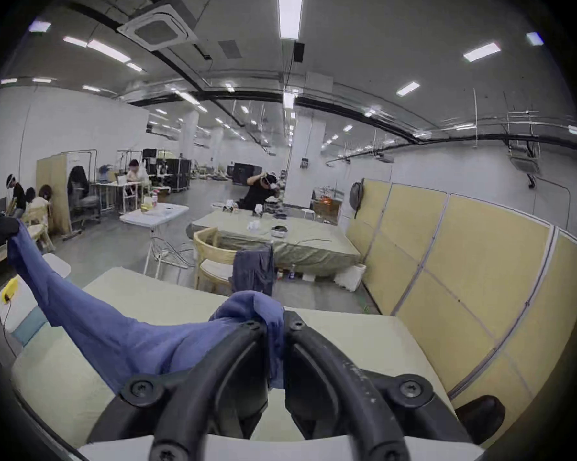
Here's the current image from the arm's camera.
> Report the point-to-point distance between the spot at 233,115 and the spot at 336,93. I need it in m. Reply in plain English.
About 4.48 m, straight-line.
> Report the point-to-point distance between the spot at 338,296 and the spot at 319,116. I need it in m. Reply in plain English.
About 6.12 m, straight-line.
> Report the point-to-point distance between the spot at 308,145 and the spot at 184,124. I need it in m. Reply in plain English.
About 5.58 m, straight-line.
> Taking the spot at 308,145 as the closer one, how much farther is the spot at 233,115? I need it in m. Reply in plain English.
Depth difference is 0.91 m.
> quick check: the spot at 338,296 or the spot at 319,116 closer to cam? Reply in plain English.
The spot at 338,296 is closer.
> i need the depth for the spot at 336,93
I need it in m. Reply in plain English.
It's about 5.78 m away.
> What's the camera's distance to the spot at 307,105? I need it in m. Reply in plain English.
Maybe 5.06 m.
> How far is the spot at 184,124 from where the picture was taken? I need it in m. Reply in plain English.
Roughly 6.42 m from the viewpoint.
